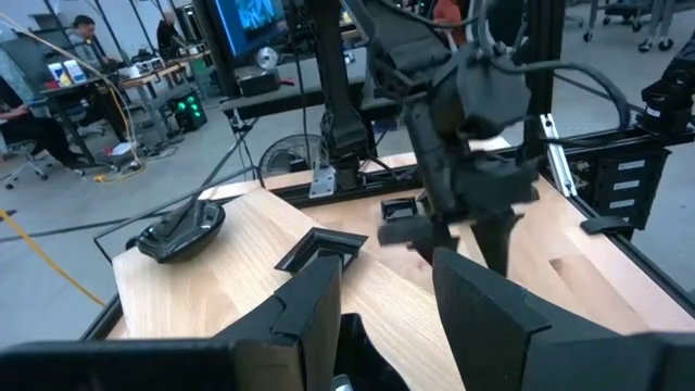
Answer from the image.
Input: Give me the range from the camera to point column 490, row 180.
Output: ~31.4 cm
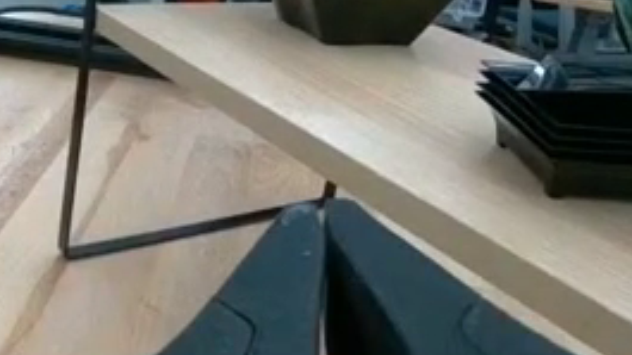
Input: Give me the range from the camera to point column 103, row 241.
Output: ~45.8 cm
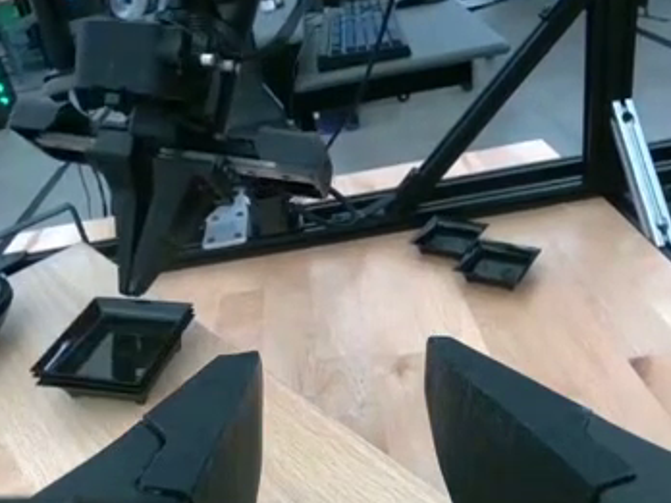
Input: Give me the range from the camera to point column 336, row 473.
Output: ~24.7 cm
